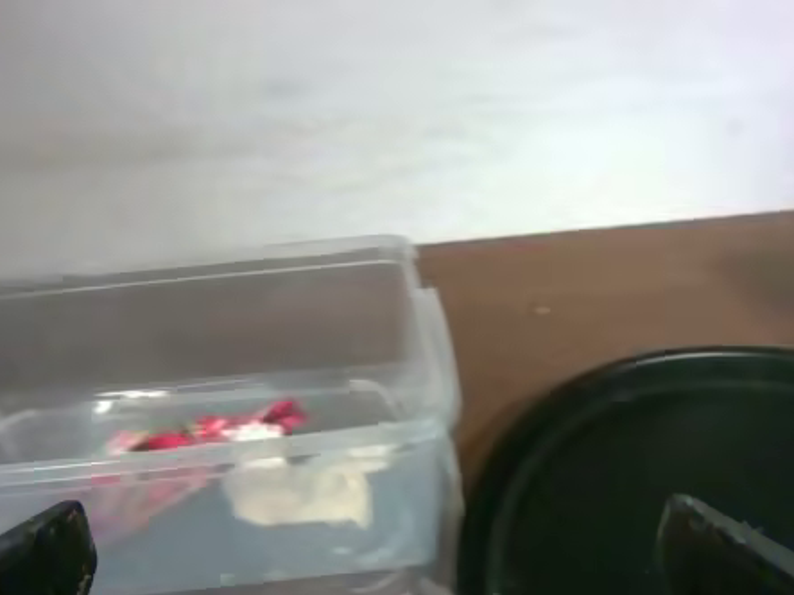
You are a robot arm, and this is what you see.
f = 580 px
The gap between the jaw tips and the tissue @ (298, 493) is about 18 centimetres.
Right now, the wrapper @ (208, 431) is 27 centimetres from the gripper tips.
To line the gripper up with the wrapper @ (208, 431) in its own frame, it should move 10 centimetres left and 14 centimetres down.
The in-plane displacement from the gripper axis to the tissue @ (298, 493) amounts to 4 centimetres left and 11 centimetres down.
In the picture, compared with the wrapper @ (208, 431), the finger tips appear lower.
